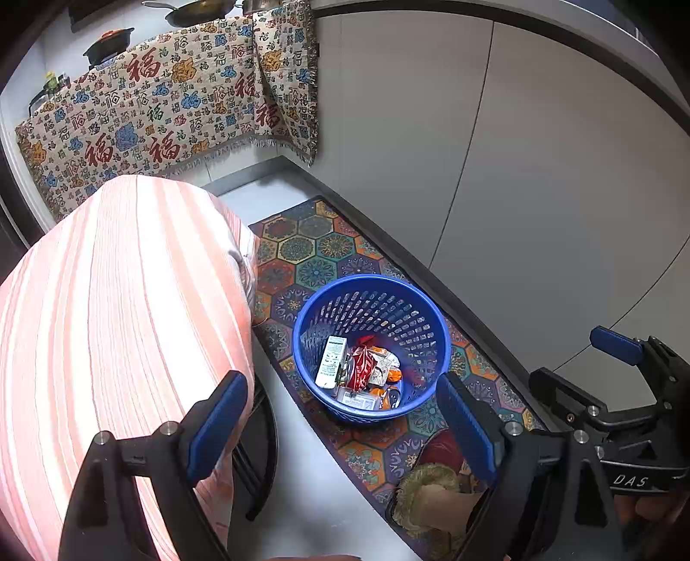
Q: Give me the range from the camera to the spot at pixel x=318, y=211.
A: I'd estimate 100.5 centimeters.
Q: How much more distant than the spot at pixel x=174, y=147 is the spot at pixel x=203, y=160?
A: The spot at pixel x=203, y=160 is 13.8 centimeters farther back.
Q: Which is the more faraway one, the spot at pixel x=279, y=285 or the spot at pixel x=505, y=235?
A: My answer is the spot at pixel x=279, y=285.
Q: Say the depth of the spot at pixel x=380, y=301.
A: About 52.0 centimeters.
